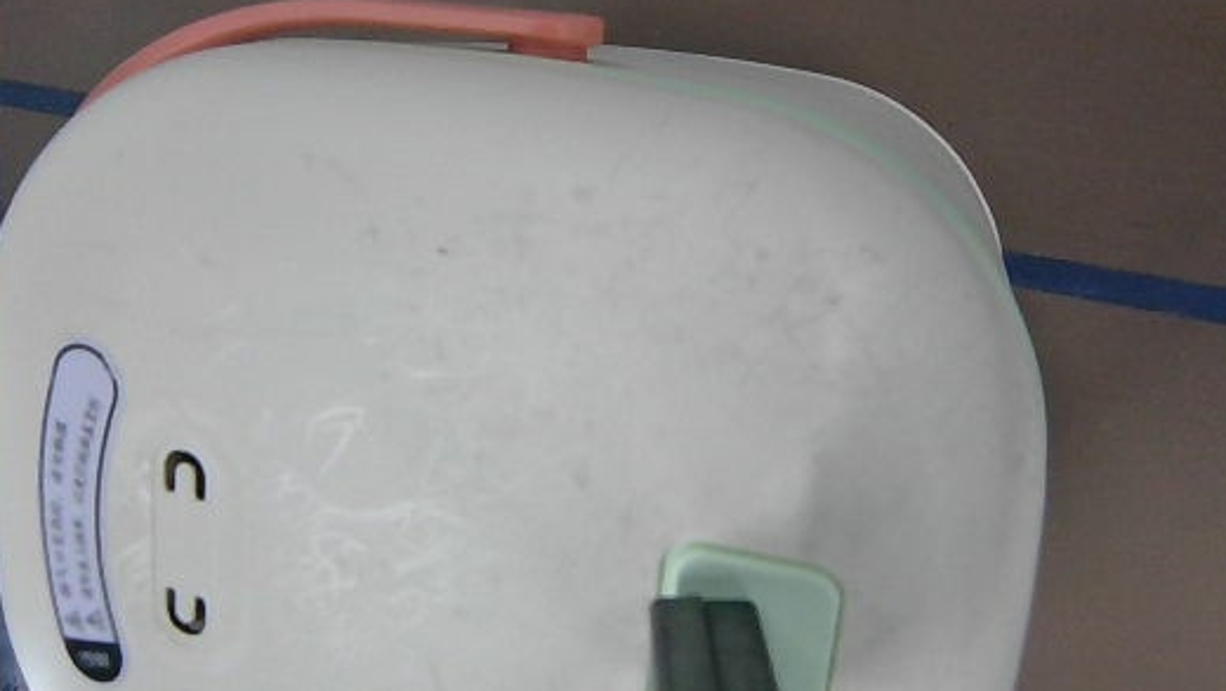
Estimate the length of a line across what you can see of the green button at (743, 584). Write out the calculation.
True size ~ 2.6 cm
Opposite edges: (695, 542), (834, 663)
Size in pixels = sqrt((834 - 695)**2 + (663 - 542)**2) = 184 px
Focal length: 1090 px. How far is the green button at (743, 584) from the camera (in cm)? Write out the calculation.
Depth = focal length * true size / size in pixels = 1090 * 2.6 / 184 = 15.4 cm
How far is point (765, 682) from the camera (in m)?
0.133
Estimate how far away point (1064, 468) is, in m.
0.318
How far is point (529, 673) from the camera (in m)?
0.165
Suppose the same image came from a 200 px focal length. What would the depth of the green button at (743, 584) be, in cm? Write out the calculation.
Depth = focal length * true size / size in pixels = 200 * 2.6 / 184 = 2.8 cm
